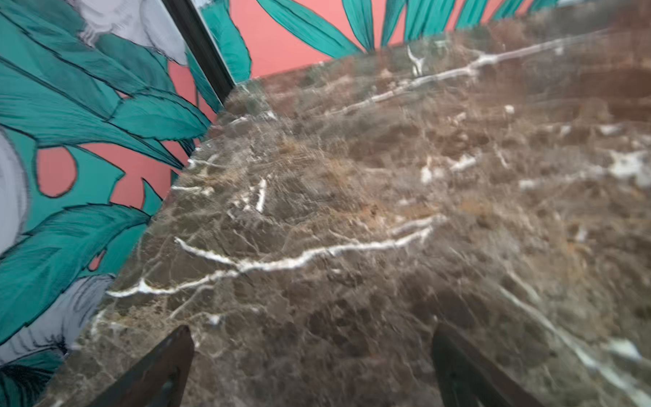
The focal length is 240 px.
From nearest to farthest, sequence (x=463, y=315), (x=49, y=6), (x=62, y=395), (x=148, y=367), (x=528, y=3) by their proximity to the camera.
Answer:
(x=148, y=367)
(x=463, y=315)
(x=62, y=395)
(x=49, y=6)
(x=528, y=3)

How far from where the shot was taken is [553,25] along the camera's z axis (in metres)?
0.27

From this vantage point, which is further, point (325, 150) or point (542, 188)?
point (325, 150)

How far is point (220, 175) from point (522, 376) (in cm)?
28.2

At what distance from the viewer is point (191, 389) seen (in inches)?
5.92

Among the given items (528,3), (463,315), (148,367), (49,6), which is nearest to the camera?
(148,367)

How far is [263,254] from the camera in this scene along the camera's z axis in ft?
0.64

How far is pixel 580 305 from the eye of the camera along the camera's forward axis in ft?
0.43

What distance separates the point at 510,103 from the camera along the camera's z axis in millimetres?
225

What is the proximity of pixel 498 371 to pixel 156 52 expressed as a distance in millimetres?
465

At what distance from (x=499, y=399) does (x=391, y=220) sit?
0.407 ft

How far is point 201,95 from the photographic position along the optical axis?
419 millimetres

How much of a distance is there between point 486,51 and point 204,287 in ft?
1.19

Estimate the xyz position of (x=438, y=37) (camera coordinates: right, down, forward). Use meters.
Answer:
(0.146, -0.201, 0.323)

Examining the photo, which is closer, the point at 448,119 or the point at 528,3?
the point at 448,119

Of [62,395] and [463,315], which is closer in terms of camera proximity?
[463,315]

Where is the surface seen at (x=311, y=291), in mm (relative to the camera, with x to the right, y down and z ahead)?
(-11, 56, 169)

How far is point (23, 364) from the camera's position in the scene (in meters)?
0.20

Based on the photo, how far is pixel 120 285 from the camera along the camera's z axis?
8.42 inches

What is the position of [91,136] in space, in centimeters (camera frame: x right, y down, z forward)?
(-26.1, -6.9, 25.3)

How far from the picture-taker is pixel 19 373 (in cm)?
19.8

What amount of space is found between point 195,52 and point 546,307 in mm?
514

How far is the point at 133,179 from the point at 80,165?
2.24 inches
